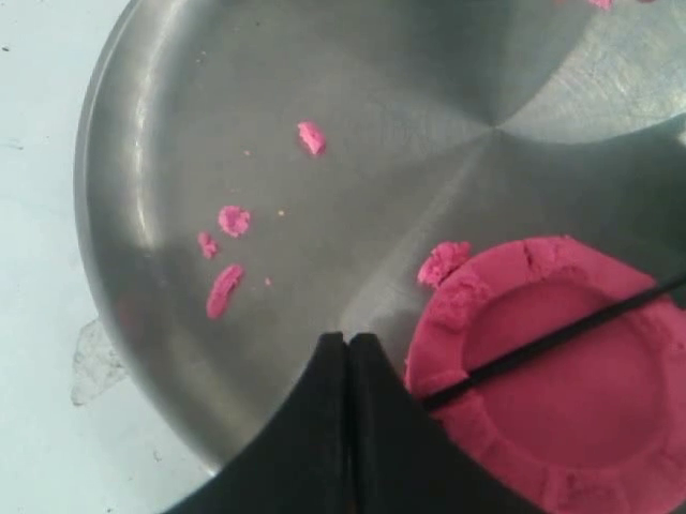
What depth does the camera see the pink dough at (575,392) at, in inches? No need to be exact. I'd estimate 5 inches.
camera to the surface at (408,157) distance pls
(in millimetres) It's roughly 168 millimetres from the lens.
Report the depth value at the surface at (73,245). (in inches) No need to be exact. 6 inches.
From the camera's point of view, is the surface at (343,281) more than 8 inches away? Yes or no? no
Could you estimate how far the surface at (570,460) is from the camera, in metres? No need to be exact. Around 0.11 metres.
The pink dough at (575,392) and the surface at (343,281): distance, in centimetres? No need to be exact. 7 centimetres or so.
